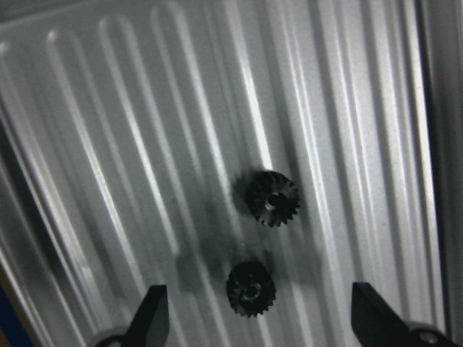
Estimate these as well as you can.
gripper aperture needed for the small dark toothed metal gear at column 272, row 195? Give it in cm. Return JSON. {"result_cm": 2.3}
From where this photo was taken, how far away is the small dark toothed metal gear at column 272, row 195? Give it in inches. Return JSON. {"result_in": 5.7}
